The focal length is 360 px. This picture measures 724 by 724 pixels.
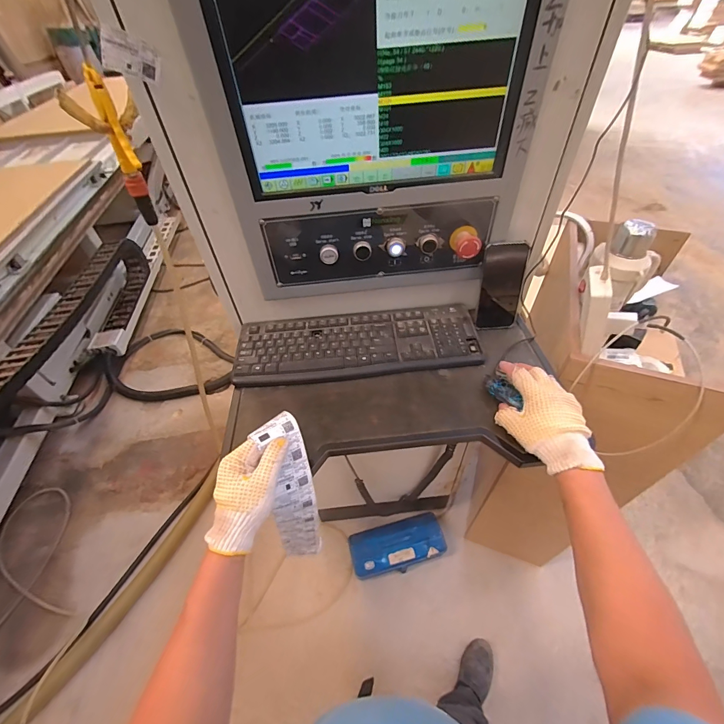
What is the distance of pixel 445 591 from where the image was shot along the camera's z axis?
4.384 ft

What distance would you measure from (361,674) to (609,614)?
3.968 feet

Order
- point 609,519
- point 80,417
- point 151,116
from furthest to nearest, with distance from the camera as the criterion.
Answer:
1. point 80,417
2. point 151,116
3. point 609,519

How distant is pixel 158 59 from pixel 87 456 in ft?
6.481

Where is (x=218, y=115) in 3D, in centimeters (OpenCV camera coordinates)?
(-17.6, -30.2, 43.9)

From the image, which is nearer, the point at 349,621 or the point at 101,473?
the point at 349,621

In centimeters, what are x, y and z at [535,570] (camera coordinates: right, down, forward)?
(62.9, 75.2, 129.4)

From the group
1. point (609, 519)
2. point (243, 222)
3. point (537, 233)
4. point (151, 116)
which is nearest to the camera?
point (609, 519)

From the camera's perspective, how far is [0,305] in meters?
1.663

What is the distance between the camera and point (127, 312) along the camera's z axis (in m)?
2.381

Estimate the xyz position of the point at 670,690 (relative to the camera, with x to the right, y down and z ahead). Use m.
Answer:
(0.263, 0.281, 0.306)

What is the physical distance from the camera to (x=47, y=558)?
4.709 ft

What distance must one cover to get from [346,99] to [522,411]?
1.540ft

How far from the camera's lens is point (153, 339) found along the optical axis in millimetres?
2313

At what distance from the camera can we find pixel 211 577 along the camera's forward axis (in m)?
0.407

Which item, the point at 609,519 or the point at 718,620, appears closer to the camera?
the point at 609,519

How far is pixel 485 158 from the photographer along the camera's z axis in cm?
51.5

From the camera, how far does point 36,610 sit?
1.329 m

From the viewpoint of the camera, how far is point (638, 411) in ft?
2.243

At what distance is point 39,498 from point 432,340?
6.451 ft

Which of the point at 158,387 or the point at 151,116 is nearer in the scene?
the point at 151,116

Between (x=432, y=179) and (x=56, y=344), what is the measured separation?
193.9 cm

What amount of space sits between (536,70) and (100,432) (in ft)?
7.370
